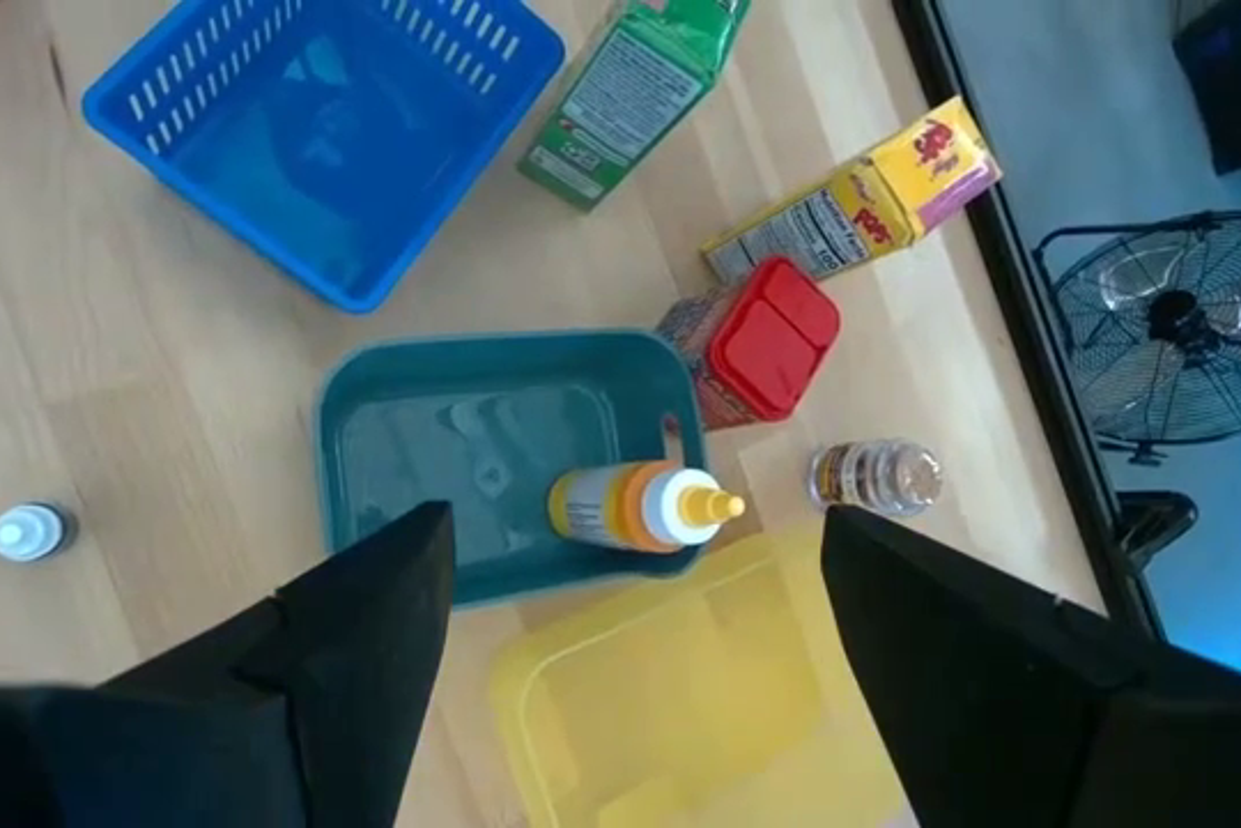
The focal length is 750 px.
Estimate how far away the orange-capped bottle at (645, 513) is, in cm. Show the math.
Physical span ≈ 3.3 cm
Edge pixels: (645, 461), (645, 550)
Span in the image = 550 - 461 = 89 px
Distance = focal length * physical span / span in the image = 750 * 3.3 / 89 = 27.8 cm
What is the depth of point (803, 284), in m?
0.323
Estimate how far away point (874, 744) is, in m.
0.410
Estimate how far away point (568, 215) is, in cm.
37.4
